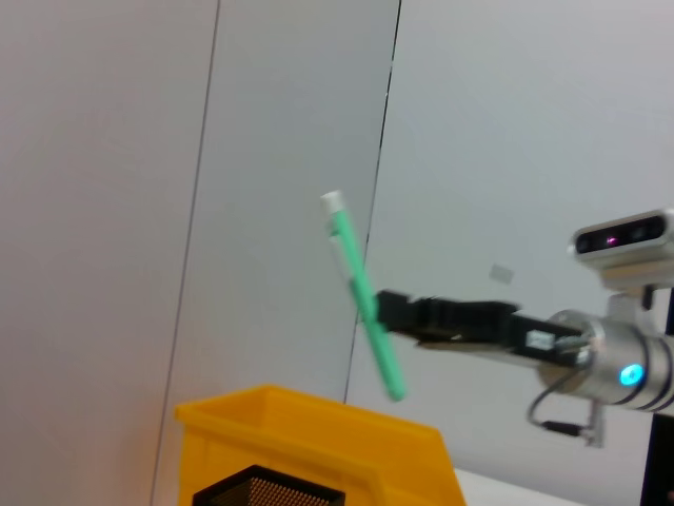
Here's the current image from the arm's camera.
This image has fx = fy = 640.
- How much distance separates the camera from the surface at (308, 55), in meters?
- Approximately 0.730 meters
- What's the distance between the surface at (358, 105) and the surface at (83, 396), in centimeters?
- Approximately 53.2 centimeters
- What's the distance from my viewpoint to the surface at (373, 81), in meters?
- Approximately 0.898 meters
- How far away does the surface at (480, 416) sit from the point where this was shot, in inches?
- Approximately 34.4 inches
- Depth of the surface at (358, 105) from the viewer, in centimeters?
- Approximately 86.6 centimeters
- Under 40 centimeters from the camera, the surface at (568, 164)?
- No
